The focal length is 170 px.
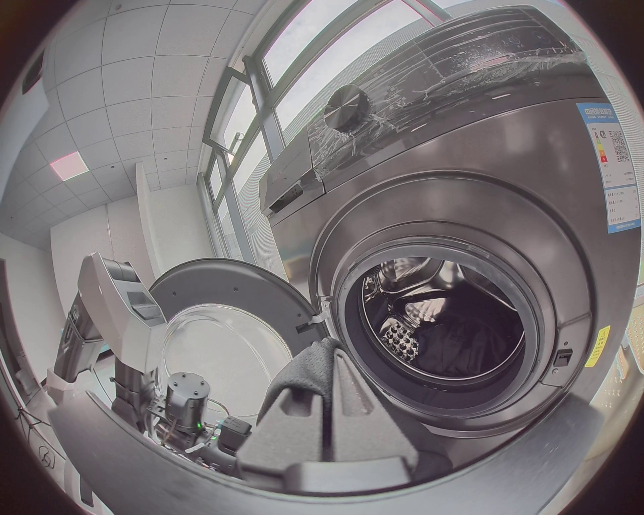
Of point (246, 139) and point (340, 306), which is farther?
point (246, 139)

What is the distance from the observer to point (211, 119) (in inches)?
67.99

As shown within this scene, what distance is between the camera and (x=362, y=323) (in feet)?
1.163

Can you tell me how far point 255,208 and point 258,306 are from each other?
1979mm

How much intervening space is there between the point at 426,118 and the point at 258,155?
1971 mm

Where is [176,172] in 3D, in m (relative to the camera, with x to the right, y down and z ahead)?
(-2.761, -1.595, 2.481)

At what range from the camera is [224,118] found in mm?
1783

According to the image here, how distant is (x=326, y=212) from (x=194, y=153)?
349.0 cm

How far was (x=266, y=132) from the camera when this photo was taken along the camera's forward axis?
127.6 centimetres

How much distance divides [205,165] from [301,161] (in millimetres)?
3808

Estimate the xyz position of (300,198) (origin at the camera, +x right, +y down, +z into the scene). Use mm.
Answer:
(-37, -98, 282)

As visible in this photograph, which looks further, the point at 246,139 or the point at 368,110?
the point at 246,139

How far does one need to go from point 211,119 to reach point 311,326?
285.6 cm

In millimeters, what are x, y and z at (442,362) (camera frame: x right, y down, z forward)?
(256, 226, 290)

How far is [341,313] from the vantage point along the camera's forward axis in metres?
0.310

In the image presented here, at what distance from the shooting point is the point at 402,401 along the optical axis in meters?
0.263

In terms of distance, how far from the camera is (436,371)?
0.290 metres

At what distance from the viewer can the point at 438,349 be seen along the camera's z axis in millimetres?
314

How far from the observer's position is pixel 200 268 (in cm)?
28.9

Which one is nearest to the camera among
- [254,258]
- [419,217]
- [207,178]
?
[419,217]

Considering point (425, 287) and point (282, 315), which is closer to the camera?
point (282, 315)

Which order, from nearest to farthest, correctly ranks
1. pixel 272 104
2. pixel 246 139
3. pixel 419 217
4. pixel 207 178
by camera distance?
pixel 419 217
pixel 272 104
pixel 246 139
pixel 207 178

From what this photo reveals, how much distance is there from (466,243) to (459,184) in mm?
56
